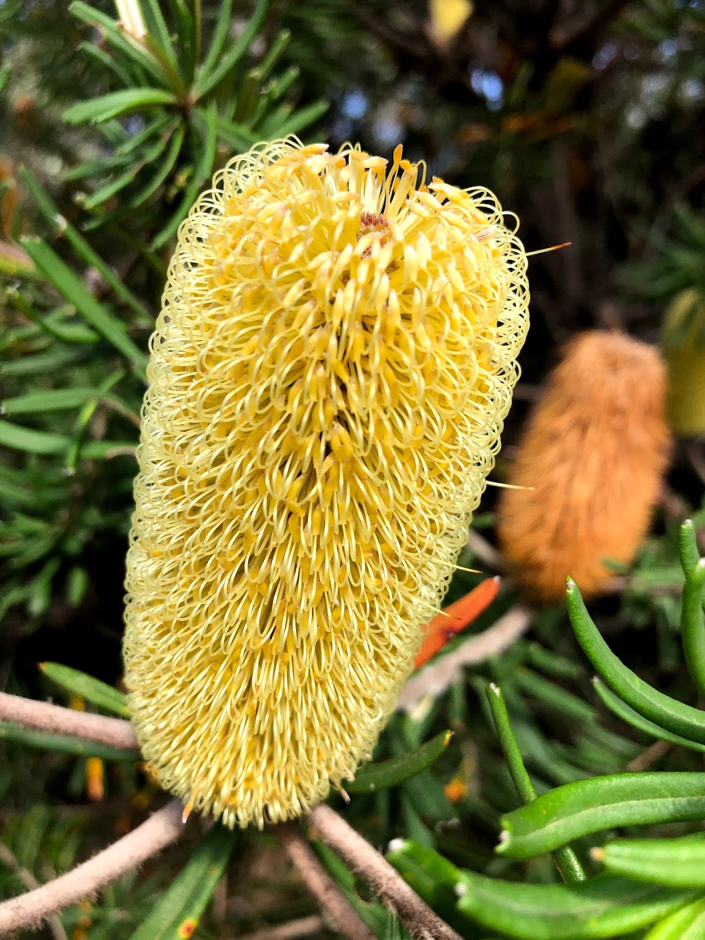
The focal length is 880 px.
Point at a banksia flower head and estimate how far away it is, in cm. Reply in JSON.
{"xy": [308, 463], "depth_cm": 16.1}
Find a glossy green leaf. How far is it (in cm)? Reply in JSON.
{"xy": [524, 780], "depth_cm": 15.4}
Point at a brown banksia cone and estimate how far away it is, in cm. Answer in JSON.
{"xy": [588, 466], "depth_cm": 28.3}
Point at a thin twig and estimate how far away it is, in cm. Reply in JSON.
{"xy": [465, 657], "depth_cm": 26.0}
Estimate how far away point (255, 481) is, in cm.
16.5
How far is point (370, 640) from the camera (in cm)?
17.9
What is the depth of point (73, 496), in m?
0.261
